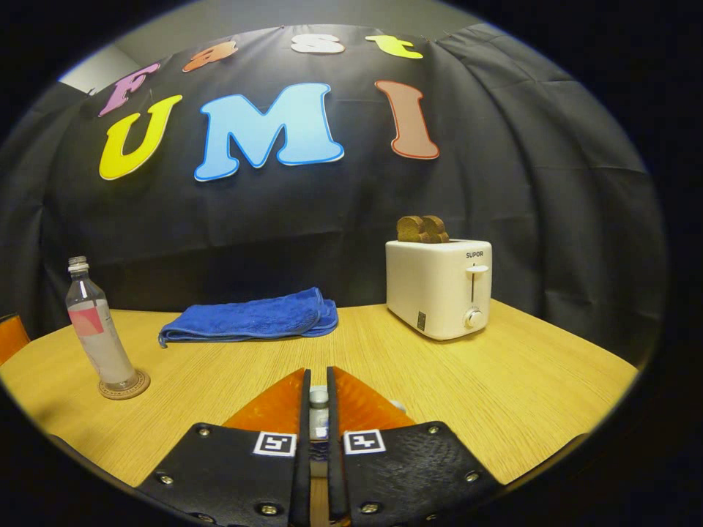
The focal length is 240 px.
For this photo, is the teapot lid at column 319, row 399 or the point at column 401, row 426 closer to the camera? The point at column 401, row 426.
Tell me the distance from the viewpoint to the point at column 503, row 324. ~0.353 m.
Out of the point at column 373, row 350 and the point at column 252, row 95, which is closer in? The point at column 373, row 350.
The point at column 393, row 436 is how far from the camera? ~0.062 m.
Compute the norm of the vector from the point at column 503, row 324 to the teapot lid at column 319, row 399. ~0.395 m.
